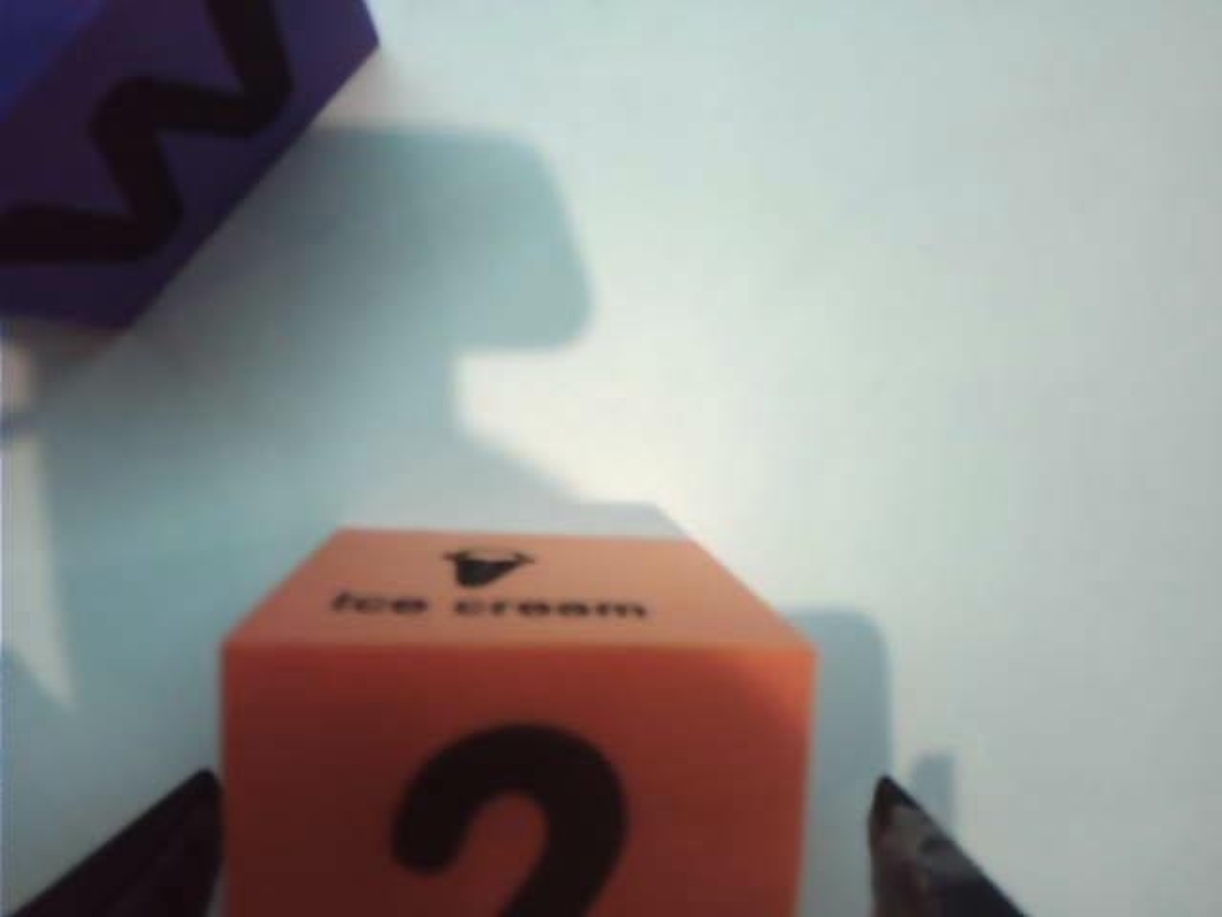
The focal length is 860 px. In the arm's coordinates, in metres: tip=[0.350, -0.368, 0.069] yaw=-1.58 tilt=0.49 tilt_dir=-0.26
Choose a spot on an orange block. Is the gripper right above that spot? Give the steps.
Orange block: at (482, 725)
Spot straight below the gripper: (542, 808)
Gap right in the picture ~ -0.006 m
Gap up in the picture ~ 0.017 m
Picture right, in the arm's axes = (cos(yaw), sin(yaw)) = (cos(-1.58), sin(-1.58)) = (-0.009, -1.000)
Picture up, in the arm's axes = (-sin(yaw), cos(yaw)) = (1.000, -0.009)
Move = gap right * picture right + gap up * picture up = -0.006 * (-0.009, -1.000) + 0.017 * (1.000, -0.009) = (0.017, 0.006) m
Goal = tip + move = (0.350, -0.368) + (0.017, 0.006) = (0.367, -0.362) m
Length of the move = sqrt(0.017**2 + 0.006**2) = 0.018 m
Lined up (within 0.02 m)? 0.018 < 0.02, so yes
